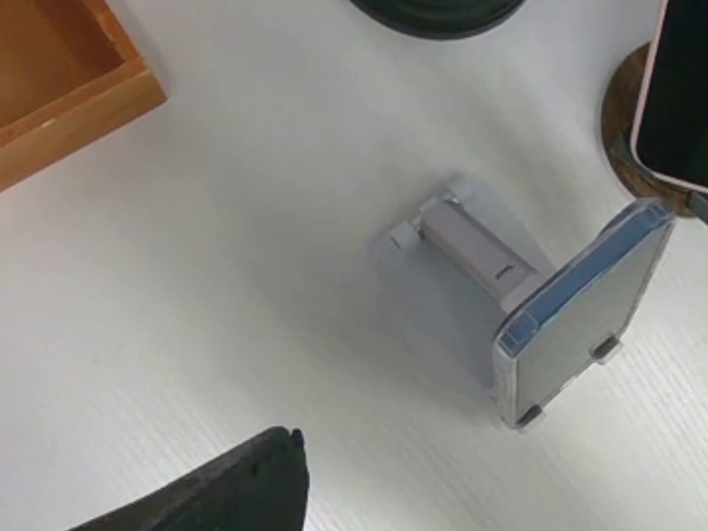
depth of pixel (40,293)
Measure in mm. Digits only.
Answer:
403
What's the range from the camera to pixel (12,259) (mm)? Digits only.
Answer:
403
How far does pixel (683,458) sit from pixel (71,273) (mm)? Digits only.
Answer:
302
how far away is pixel (683,458) from the camera in this shot
Measure in mm. Digits only.
Answer:
413
Tell me the distance from the viewpoint to pixel (342,93). Measure in mm. Digits only.
Answer:
415
Estimate the distance that separates pixel (40,293) and pixel (363,48). Measure in mm. Digits only.
Answer:
178
